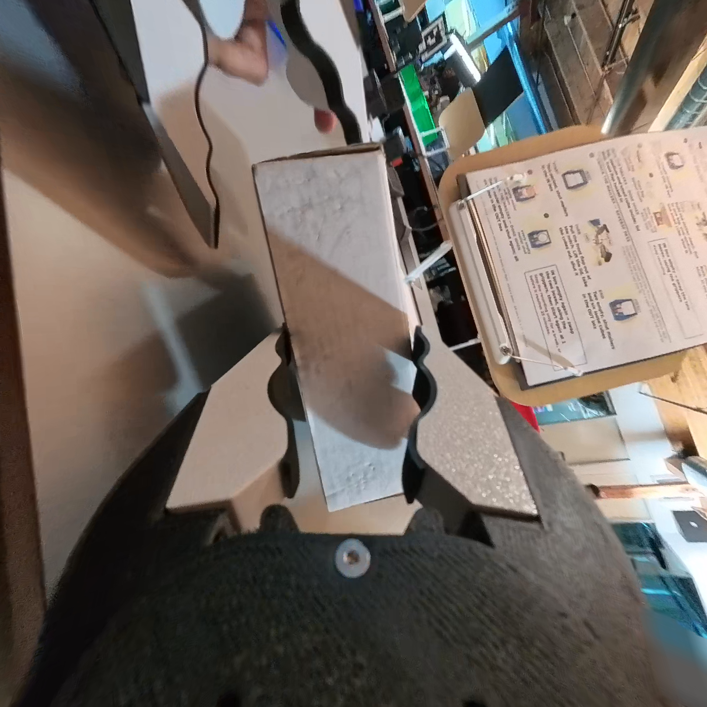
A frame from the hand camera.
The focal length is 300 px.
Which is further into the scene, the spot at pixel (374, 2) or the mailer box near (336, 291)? spot at pixel (374, 2)
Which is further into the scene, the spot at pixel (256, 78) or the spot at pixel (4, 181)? spot at pixel (256, 78)
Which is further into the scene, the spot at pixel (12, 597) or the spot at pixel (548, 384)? spot at pixel (548, 384)
